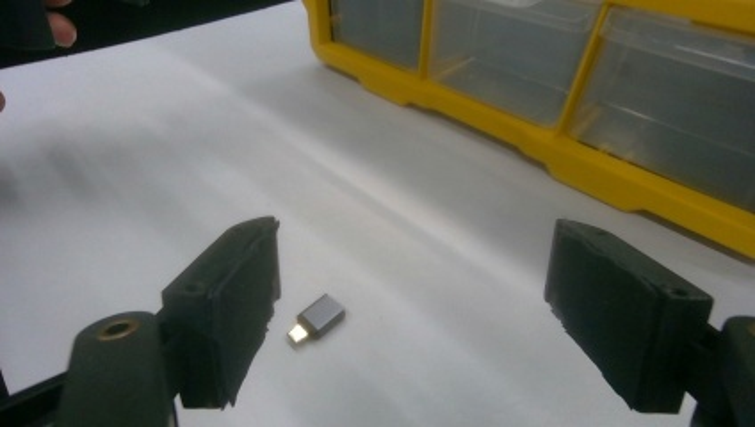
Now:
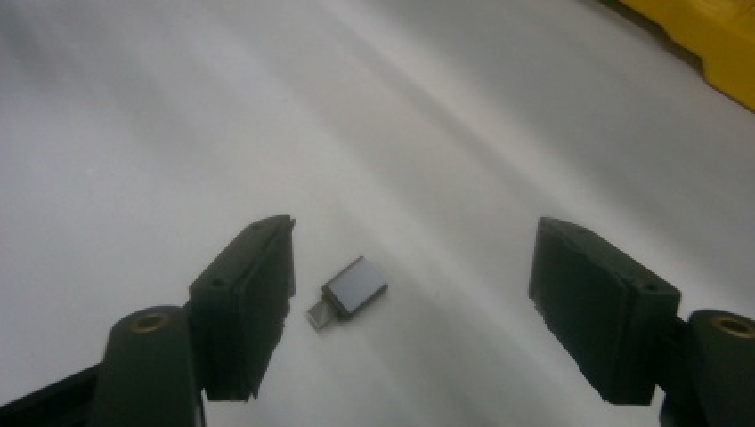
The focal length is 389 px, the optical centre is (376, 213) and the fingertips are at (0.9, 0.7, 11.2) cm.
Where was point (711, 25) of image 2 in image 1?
[542, 144]
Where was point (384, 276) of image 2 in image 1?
[343, 307]
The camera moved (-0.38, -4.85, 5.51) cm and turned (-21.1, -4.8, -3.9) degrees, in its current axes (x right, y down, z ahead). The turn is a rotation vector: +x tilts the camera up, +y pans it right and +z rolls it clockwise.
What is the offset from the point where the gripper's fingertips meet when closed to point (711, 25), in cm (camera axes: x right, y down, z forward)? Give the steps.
In image 1: (542, 144)
Lens distortion: small
Corrected for the turn = (542, 144) rotated by (21.1, 4.8, 3.9) degrees = (622, -14)
Shift in x = 622 − 711 = -89 px
Pixels from centre = 622 − 376 = 246 px
Depth = (focal length × move right − pixels from centre × move ahead) ÷ shift = (389 × (-0.38) − 246 × 5.51) ÷ (-89) = (-147.82 − 1355.46) ÷ (-89) = -1503.28 ÷ (-89) = 16.9 cm
Right of the camera ≈ 14.7 cm
Down from the camera ≈ -8.3 cm
Offset = (right, down, depth) − fingertips = (14.7, -8.3, 16.9) − (0.9, 0.7, 11.2) = (13.8, -9.0, 5.7) cm
Would closing now pinch that exact spot? no
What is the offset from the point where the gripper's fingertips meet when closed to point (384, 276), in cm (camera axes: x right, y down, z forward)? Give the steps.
In image 1: (343, 307)
Lens distortion: small
Corrected for the turn = (343, 307) rotated by (21.1, 4.8, 3.9) degrees = (375, 160)
Shift in y = 160 − 276 = -116 px
Pixels from centre = 160 − 213 = -53 px
Depth = (focal length × move down − pixels from centre × move ahead) ÷ shift = (389 × (-4.85) − (-53) × 5.51) ÷ (-116) = (-1886.65 − (-292.03)) ÷ (-116) = -1594.62 ÷ (-116) = 13.7 cm
Right of the camera = (x − centre x) × depth ÷ focal length = (384 − 376) × 13.7 ÷ 389 = 0.3 cm
Down from the camera = (y − centre y) × depth ÷ focal length = (276 − 213) × 13.7 ÷ 389 = 2.2 cm
Offset = (right, down, depth) − fingertips = (0.3, 2.2, 13.7) − (0.9, 0.7, 11.2) = (-0.6, 1.5, 2.5) cm
Would closing now pinch that exact spot? no
